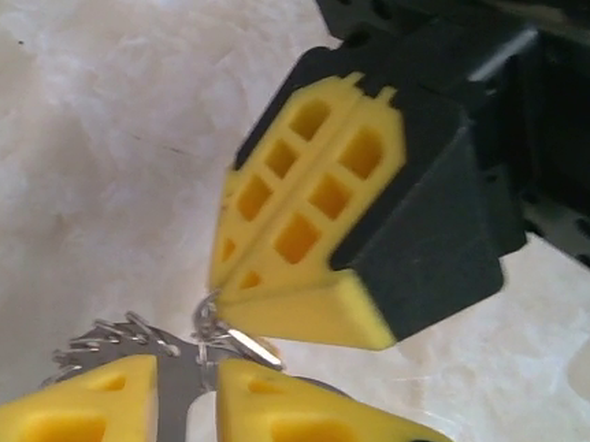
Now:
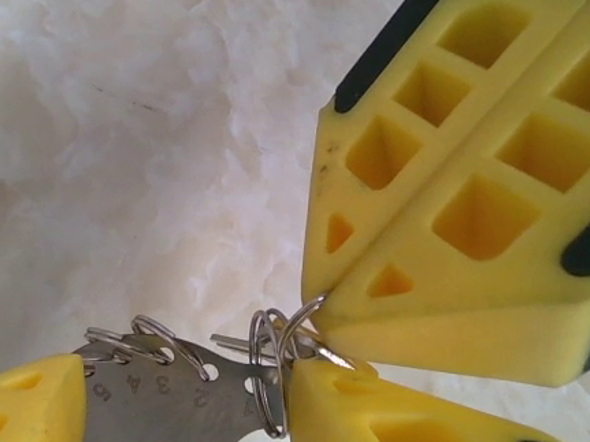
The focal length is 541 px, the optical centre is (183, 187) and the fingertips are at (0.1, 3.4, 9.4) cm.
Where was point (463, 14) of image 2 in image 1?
[301, 105]
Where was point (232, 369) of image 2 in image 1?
[189, 343]
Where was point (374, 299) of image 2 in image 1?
[242, 290]
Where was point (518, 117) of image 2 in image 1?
[319, 174]
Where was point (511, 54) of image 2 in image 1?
[320, 133]
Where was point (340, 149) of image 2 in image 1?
[233, 195]
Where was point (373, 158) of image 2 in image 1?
[251, 200]
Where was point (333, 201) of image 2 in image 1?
[227, 229]
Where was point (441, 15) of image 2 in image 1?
[291, 106]
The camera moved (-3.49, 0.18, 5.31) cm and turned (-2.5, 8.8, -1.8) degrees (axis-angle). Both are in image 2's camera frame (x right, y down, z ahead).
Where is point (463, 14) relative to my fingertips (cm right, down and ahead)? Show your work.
In image 1: (301, 105)
Lens distortion: small
Without the rotation = (301, 105) rotated by (2.5, -8.8, 1.8) degrees = (220, 85)
Disparity in x = 220 - 463 = -243 px
Pixels from centre = 220 - 183 = 37 px
Depth = (focal length * move right - pixels from centre * move ahead) / disparity = (541 * (-3.49) - 37 * 5.31) / (-243) = (-1888.09 - 196.47) / (-243) = -2084.56 / (-243) = 8.6 cm
Right of the camera = (x - centre x) * depth / focal length = (463 - 183) * 8.6 / 541 = 4.5 cm
Down from the camera = (y - centre y) * depth / focal length = (14 - 187) * 8.6 / 541 = -2.8 cm
Offset = (right, down, depth) - fingertips = (4.5, -2.8, 8.6) - (0.1, 3.4, 9.4) = (4.4, -6.2, -0.8) cm
If I closed now, would that point be between the fingertips? no
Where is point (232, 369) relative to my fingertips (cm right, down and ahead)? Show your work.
In image 1: (189, 343)
Lens distortion: small
Without the rotation = (189, 343) rotated by (2.5, -8.8, 1.8) degrees = (101, 318)
Disparity in x = 101 - 232 = -131 px
Pixels from centre = 101 - 183 = -82 px
Depth = (focal length * move right - pixels from centre * move ahead) / disparity = (541 * (-3.49) - (-82) * 5.31) / (-131) = (-1888.09 - (-435.42)) / (-131) = -1452.67 / (-131) = 11.1 cm
Right of the camera = (x - centre x) * depth / focal length = (232 - 183) * 11.1 / 541 = 1.0 cm
Down from the camera = (y - centre y) * depth / focal length = (369 - 187) * 11.1 / 541 = 3.7 cm
Offset = (right, down, depth) - fingertips = (1.0, 3.7, 11.1) - (0.1, 3.4, 9.4) = (0.9, 0.3, 1.7) cm
If I closed now, would that point be between the fingertips? maybe
